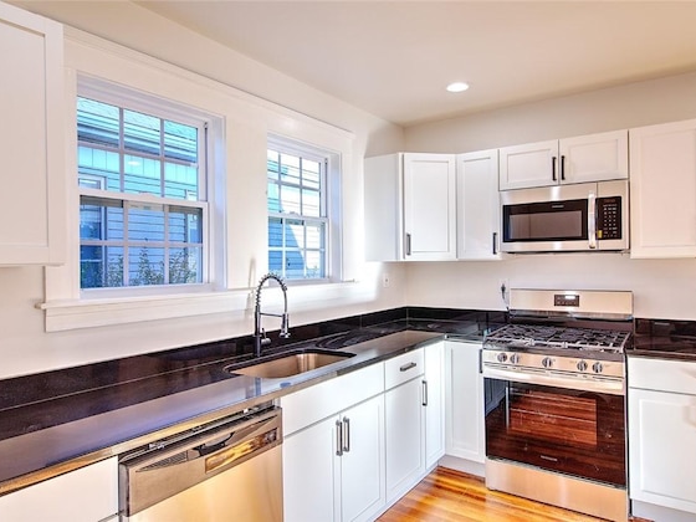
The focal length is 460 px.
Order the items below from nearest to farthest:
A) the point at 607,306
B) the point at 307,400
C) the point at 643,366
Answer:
the point at 307,400 → the point at 643,366 → the point at 607,306

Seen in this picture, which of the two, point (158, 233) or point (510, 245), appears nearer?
point (158, 233)

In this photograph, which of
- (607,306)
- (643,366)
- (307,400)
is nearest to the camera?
(307,400)

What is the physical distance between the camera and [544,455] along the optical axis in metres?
2.52

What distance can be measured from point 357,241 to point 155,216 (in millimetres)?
1424

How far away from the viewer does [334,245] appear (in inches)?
122

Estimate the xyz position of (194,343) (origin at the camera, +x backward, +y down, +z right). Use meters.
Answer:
(-2.13, 0.38, -0.71)

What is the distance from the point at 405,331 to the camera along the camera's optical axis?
3.13 meters

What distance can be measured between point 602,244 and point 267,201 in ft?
6.31

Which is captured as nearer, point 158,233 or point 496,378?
point 158,233

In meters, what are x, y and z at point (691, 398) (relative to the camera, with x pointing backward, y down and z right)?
(-2.19, 0.68, 1.70)

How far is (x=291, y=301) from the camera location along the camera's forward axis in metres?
2.62

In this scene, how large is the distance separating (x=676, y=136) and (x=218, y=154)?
242 cm

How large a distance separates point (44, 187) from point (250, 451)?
1.08 metres

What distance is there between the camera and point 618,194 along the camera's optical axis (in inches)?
99.3

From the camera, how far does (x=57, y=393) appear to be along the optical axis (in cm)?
167

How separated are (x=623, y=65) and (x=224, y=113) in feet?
7.18

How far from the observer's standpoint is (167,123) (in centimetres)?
219

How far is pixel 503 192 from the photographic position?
291 cm

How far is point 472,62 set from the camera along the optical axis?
2462 mm

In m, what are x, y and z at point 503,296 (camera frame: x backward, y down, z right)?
(-3.22, 0.25, 1.12)

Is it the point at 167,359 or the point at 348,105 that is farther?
the point at 348,105

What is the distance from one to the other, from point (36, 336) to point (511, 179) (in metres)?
2.60
